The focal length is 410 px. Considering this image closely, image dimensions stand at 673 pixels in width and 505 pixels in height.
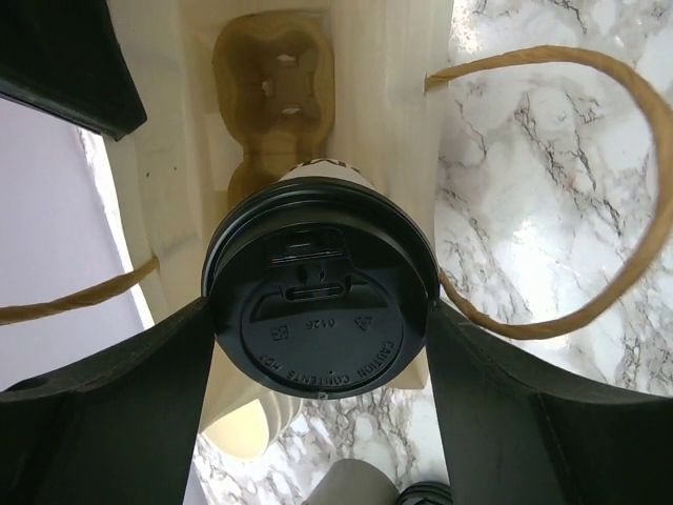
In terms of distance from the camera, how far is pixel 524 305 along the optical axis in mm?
361

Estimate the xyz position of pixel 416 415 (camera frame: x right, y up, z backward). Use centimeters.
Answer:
(8.4, -17.0, -44.2)

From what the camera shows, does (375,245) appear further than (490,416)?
Yes

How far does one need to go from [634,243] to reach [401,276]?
0.891ft

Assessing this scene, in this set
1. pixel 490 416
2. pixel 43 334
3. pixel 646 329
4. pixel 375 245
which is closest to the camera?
pixel 490 416

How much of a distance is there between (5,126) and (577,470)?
28.44 inches

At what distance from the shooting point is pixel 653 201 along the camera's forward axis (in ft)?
0.979

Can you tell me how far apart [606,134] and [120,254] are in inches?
25.42

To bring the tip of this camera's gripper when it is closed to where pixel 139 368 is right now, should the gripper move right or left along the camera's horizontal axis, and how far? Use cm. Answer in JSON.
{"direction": "left", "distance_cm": 3.6}

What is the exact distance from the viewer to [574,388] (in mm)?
71

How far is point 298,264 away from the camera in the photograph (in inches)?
5.16

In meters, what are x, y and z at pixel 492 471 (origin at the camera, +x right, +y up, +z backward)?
(0.031, -0.044, -0.083)

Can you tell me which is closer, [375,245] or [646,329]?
[375,245]

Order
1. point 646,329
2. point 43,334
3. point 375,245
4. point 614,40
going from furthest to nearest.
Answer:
point 43,334 → point 646,329 → point 614,40 → point 375,245

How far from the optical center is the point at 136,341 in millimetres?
102

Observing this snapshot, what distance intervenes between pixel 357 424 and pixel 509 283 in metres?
0.250

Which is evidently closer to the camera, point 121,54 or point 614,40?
point 121,54

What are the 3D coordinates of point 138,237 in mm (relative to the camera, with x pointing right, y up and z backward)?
(-80, 8, -163)

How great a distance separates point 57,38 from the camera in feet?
0.365

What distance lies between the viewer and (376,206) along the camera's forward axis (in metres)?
0.136

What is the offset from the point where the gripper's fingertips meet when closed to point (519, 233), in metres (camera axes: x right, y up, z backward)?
(0.160, 0.040, -0.199)

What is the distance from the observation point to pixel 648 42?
0.280 m

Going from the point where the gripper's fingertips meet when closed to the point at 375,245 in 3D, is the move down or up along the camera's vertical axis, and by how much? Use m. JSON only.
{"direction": "up", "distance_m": 0.022}

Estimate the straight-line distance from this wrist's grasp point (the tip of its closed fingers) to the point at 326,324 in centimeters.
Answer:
1.0

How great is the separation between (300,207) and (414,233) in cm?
3.9

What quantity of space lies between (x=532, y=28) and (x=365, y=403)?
396 mm

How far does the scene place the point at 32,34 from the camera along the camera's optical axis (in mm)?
105
